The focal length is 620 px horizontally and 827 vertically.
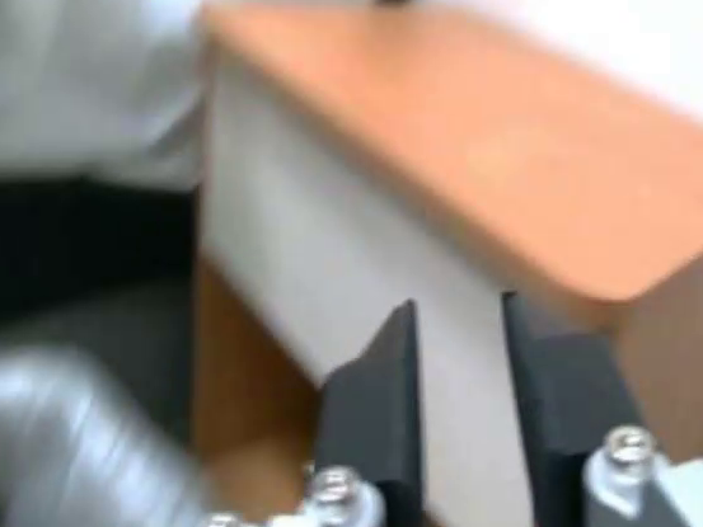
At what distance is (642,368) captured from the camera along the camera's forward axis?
317 millimetres

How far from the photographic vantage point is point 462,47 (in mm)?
556

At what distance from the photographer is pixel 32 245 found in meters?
0.59

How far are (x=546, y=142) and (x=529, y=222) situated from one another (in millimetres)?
113

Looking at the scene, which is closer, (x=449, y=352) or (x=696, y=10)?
(x=449, y=352)

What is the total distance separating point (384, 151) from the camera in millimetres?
346

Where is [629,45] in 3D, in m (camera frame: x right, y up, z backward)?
(0.275, 0.162, -0.581)

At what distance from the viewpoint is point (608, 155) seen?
405 mm

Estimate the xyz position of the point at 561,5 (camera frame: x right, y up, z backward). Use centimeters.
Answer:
(22.4, 20.6, -63.6)

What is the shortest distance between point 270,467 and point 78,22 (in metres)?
0.39

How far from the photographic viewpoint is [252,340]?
2.233 ft

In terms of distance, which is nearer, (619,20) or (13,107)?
(13,107)

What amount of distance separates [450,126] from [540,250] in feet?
0.42

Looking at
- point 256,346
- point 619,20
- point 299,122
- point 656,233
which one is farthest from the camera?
point 256,346

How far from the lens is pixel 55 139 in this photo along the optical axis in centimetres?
54.5

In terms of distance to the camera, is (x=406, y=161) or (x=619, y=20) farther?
(x=619, y=20)

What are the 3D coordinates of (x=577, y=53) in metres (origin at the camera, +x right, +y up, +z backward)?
(0.238, 0.165, -0.625)

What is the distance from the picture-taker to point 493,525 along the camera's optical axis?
1.181 ft

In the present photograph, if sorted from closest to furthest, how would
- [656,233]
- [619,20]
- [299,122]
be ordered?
[656,233], [299,122], [619,20]

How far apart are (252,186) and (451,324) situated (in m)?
0.21

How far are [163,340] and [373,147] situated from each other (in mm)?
432

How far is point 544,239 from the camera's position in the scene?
293 mm

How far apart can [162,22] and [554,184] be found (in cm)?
37.8
